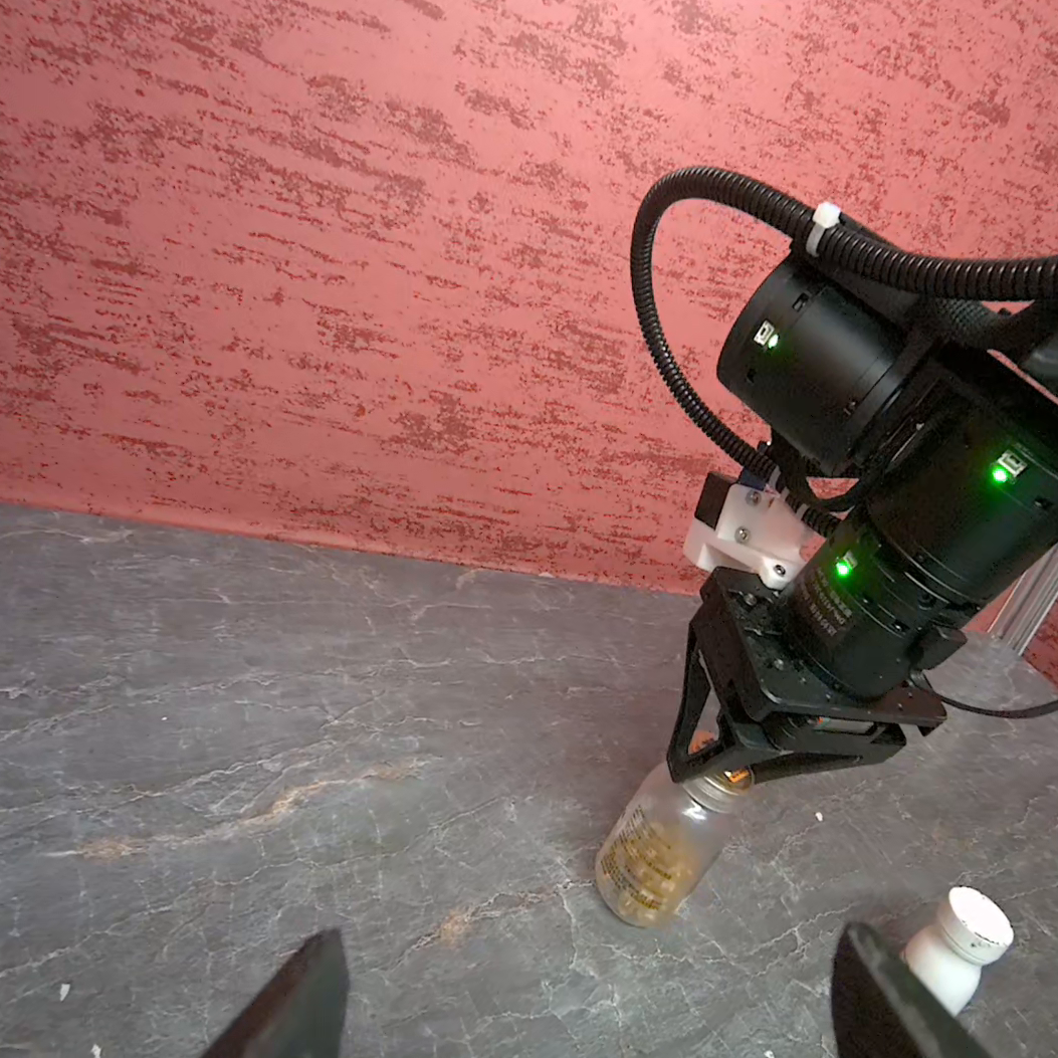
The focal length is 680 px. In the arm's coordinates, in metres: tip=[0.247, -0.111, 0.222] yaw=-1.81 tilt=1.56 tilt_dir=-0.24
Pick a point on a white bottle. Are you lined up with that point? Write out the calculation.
White bottle: at (947, 956)
Where the gripper would land, going straight down: below the image
Error right in the image: about 0.238 m
Error up in the image: about 0.161 m
Image right, in the arm's axes = (cos(yaw), sin(yaw)) = (cos(-1.81), sin(-1.81)) = (-0.237, -0.972)
Image up, in the arm's axes = (-sin(yaw), cos(yaw)) = (0.972, -0.237)
Move = error right * image right + error up * image up = 0.238 * (-0.237, -0.972) + 0.161 * (0.972, -0.237) = (0.100, -0.269) m
Target = tip + move = (0.247, -0.111) + (0.100, -0.269) = (0.347, -0.380) m
Distance to move = sqrt(0.100^2 + (-0.269)^2) = 0.287 m
Lined up (within 0.02 m)? 0.287 >= 0.02, so no
